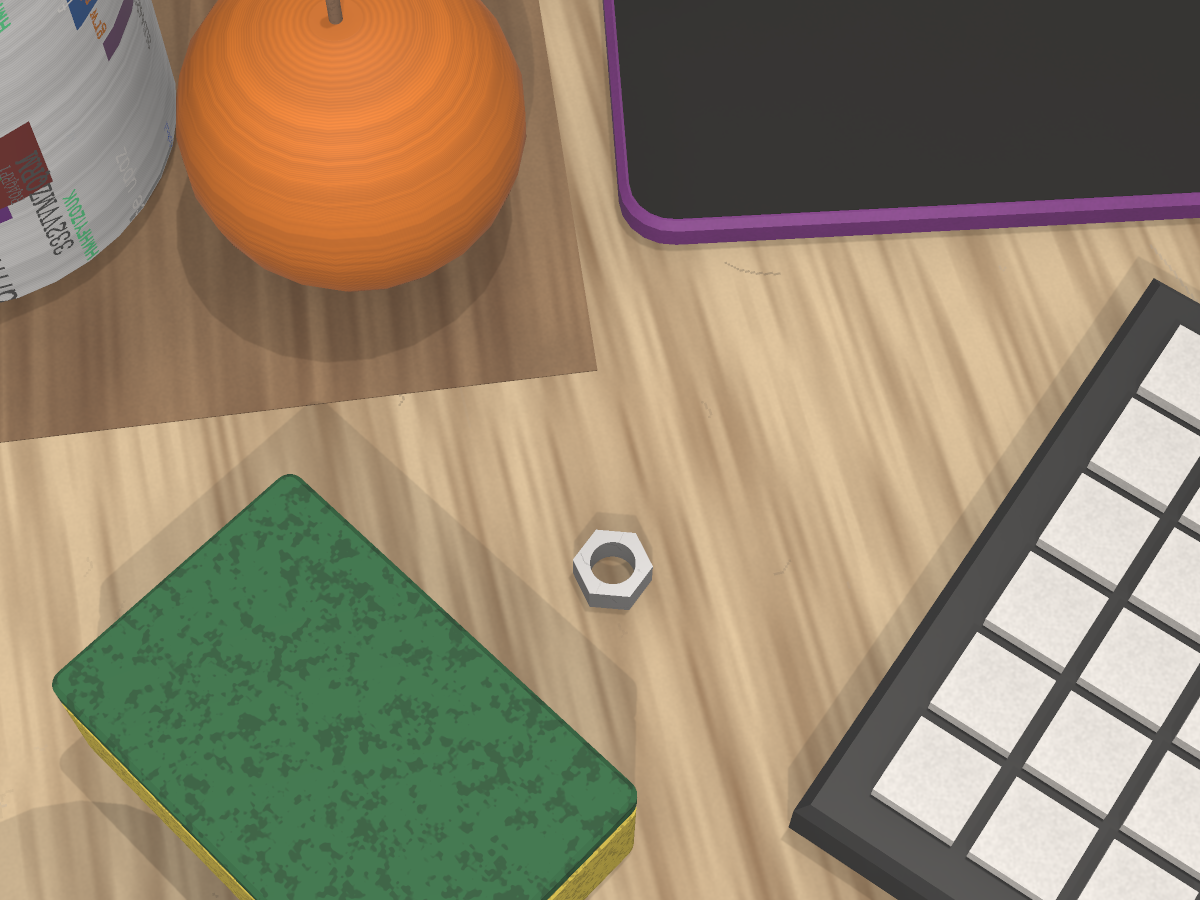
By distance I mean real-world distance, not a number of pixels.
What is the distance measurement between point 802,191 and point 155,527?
5.64 inches

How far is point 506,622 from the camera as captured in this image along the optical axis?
1.300ft

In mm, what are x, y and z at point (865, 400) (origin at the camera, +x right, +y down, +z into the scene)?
(52, -10, 417)

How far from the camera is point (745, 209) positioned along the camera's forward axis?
0.43 meters

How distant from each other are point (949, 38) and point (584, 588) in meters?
0.14

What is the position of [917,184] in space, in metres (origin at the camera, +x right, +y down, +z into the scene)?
(0.064, -0.053, 0.429)

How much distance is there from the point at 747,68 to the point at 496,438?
9.6 cm

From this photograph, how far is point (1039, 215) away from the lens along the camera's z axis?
0.43m

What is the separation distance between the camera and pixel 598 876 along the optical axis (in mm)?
367

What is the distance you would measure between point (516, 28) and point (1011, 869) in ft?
0.68

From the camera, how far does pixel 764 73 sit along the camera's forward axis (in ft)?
1.45

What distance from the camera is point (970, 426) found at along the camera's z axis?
0.41m

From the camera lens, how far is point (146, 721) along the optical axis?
1.163 ft

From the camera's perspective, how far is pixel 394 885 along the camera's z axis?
34.3 cm

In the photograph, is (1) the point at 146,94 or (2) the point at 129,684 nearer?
(2) the point at 129,684

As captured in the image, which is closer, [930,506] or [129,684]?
[129,684]

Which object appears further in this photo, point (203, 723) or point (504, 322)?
point (504, 322)

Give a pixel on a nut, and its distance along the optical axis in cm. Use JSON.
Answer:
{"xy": [612, 548], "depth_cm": 39.9}
